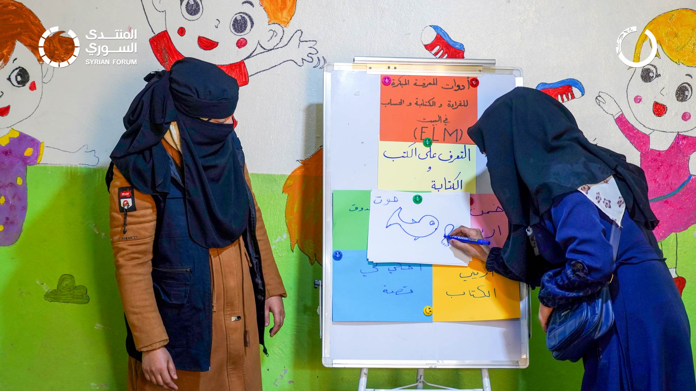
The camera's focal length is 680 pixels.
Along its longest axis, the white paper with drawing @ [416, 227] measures 0.3 metres.
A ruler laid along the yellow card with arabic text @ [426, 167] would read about 0.3 metres.
